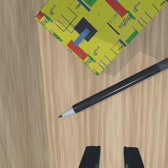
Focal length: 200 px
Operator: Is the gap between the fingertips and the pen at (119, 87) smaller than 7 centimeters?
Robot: no
